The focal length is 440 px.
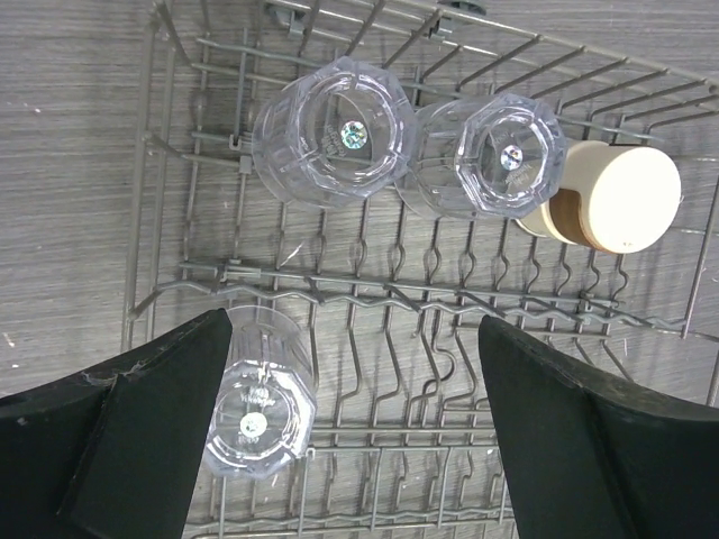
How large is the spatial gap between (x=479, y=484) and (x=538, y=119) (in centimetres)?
30.4

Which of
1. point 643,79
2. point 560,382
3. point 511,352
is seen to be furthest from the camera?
point 643,79

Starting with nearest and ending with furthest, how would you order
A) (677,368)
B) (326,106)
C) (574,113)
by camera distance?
(326,106) < (574,113) < (677,368)

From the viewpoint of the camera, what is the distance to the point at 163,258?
0.954 ft

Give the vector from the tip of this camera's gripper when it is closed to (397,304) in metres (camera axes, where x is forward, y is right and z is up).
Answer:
(0.180, 0.030, -0.008)

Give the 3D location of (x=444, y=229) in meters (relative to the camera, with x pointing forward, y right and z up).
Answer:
(0.335, 0.064, 0.032)

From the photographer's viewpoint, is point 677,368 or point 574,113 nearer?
point 574,113

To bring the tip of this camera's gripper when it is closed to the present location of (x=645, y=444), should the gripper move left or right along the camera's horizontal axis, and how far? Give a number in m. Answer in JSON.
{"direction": "right", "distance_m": 0.044}

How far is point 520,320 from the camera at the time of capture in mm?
360

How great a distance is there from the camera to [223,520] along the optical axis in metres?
0.324

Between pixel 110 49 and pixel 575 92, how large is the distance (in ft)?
1.087

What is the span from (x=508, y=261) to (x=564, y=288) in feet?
0.211

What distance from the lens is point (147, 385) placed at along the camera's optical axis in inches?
3.59

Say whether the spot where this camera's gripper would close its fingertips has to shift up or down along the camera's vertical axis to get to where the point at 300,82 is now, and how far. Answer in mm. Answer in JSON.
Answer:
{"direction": "up", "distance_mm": 103}

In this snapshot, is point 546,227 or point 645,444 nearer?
point 645,444

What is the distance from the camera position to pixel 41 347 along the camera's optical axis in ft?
0.925

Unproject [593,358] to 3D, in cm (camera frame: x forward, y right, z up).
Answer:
(38.9, 20.8, -7.8)

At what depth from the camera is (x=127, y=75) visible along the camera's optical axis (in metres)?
0.269

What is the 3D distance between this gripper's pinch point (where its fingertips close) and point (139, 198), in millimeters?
127

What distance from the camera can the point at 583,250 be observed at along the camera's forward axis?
36.8cm

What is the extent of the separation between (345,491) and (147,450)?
29.5 cm

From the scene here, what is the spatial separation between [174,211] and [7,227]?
98 millimetres

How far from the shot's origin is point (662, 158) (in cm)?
25.8

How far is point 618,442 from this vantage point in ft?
0.230

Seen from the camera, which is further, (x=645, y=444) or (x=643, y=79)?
(x=643, y=79)

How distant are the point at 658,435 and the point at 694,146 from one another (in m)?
0.425

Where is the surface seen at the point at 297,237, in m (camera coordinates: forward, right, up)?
(0.310, -0.044, 0.024)
